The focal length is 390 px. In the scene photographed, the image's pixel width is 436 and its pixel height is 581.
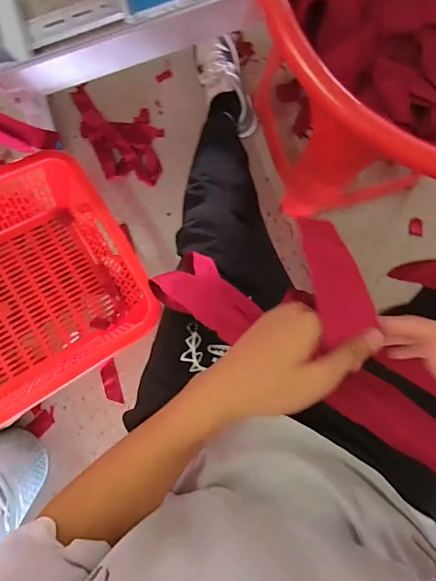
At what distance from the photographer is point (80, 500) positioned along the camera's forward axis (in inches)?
13.02

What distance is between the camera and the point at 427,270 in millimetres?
476

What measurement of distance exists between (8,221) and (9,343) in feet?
0.983

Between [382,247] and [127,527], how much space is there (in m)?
0.908

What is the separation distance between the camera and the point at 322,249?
0.998ft

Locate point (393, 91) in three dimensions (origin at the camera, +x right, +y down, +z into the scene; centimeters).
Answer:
(18.9, -21.5, 41.1)

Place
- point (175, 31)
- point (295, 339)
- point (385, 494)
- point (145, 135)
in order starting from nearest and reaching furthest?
point (295, 339)
point (385, 494)
point (175, 31)
point (145, 135)

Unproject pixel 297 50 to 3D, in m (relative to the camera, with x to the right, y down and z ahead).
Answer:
(0.076, -0.232, 0.362)

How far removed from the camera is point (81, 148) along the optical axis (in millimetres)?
991

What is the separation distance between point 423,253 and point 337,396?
709 millimetres

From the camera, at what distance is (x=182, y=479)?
0.406 m

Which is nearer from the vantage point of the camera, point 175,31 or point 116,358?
point 175,31

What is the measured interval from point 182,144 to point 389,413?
2.606 ft

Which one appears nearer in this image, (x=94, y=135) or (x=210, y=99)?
(x=210, y=99)

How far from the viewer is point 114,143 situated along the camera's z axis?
990 millimetres

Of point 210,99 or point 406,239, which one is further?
point 406,239

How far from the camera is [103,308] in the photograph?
3.402 ft

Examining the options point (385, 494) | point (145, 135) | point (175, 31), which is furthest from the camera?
point (145, 135)

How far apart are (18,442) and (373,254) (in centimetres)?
101.3

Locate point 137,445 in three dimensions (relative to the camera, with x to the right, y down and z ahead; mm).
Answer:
(-63, 121, 312)

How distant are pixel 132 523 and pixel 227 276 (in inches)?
26.59

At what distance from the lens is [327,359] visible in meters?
0.280

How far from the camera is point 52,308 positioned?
971 millimetres
